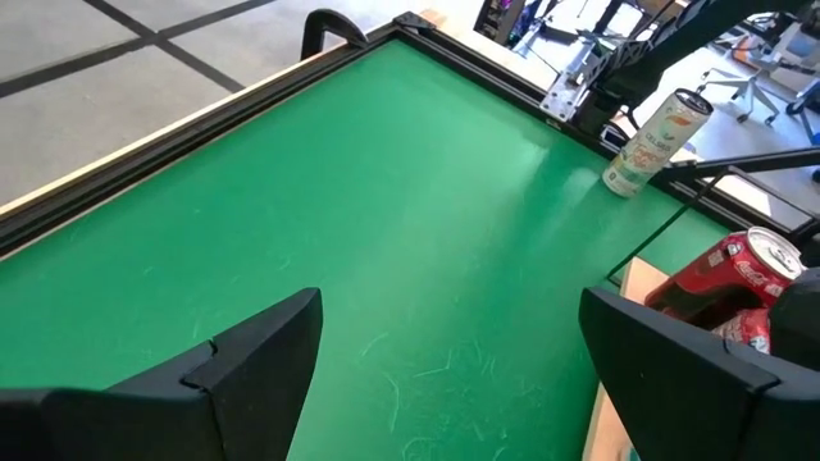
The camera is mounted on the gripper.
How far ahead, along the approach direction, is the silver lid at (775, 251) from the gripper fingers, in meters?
0.212 meters
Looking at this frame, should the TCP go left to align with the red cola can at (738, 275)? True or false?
false
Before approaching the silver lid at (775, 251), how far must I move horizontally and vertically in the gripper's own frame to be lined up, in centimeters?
28.3 centimeters right / 7.1 centimeters down
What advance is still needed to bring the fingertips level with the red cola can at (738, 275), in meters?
0.204 meters
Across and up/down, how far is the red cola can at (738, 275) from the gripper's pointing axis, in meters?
0.251 meters right / 0.089 meters down
